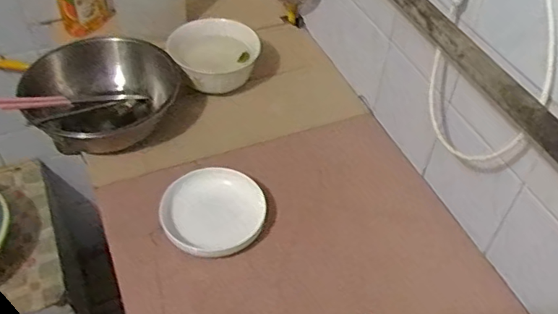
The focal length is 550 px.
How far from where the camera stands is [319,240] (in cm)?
75.6

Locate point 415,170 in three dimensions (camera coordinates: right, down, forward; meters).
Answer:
(0.216, 0.021, 0.864)

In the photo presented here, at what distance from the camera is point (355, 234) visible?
776 mm

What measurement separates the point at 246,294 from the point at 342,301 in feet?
0.402

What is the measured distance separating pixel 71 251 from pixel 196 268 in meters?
0.909

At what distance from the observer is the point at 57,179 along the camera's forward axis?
1344mm

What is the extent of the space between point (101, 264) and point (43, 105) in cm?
83.0

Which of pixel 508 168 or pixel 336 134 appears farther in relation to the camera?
pixel 336 134

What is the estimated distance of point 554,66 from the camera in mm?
546

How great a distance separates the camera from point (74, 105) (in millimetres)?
838

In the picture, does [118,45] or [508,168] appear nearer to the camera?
[508,168]

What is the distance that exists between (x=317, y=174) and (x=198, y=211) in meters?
0.200

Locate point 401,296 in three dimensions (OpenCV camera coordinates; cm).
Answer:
(16.0, 18.2, 71.1)

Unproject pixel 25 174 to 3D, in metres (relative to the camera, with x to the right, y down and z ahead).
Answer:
(-0.572, 0.038, 1.227)

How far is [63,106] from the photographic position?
82.6cm

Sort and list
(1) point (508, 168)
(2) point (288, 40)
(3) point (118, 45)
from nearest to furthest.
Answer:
1. (1) point (508, 168)
2. (3) point (118, 45)
3. (2) point (288, 40)

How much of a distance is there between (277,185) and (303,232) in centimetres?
9.3

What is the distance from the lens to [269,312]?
2.179ft

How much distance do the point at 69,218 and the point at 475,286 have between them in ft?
3.595

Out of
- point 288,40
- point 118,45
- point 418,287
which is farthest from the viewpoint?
point 288,40

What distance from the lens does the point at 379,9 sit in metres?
0.882

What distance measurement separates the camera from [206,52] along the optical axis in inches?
38.71

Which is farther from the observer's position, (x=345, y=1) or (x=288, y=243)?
(x=345, y=1)
